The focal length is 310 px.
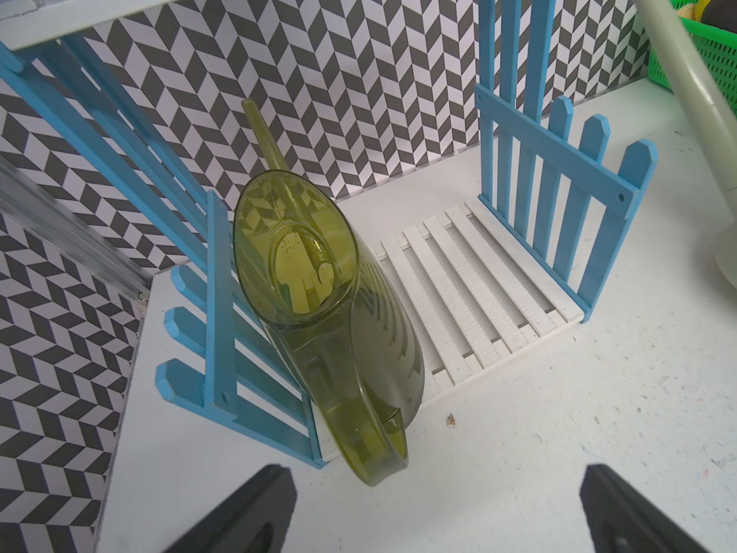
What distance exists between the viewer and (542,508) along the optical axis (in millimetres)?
211

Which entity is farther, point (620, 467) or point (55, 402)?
point (55, 402)

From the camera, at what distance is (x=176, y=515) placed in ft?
1.012

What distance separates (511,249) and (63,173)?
1.845ft

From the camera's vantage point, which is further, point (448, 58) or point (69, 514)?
point (448, 58)

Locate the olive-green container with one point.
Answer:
(334, 311)

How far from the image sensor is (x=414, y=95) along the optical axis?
0.476m

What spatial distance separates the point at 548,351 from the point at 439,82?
1.325 ft

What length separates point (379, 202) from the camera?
0.480m

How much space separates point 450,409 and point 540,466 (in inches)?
3.23

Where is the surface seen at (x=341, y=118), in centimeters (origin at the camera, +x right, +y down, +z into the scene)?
(-3.4, -21.7, 47.5)

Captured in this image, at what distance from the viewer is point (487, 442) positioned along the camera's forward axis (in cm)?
24.9

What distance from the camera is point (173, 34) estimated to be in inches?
15.17

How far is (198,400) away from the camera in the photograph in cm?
15.8

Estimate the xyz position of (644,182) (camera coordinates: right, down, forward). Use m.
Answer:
(0.179, -0.057, 0.178)

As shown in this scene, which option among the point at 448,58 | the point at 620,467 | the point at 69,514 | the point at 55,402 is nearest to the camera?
the point at 620,467

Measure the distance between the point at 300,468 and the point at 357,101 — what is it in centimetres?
44.3

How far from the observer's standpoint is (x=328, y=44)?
418 millimetres
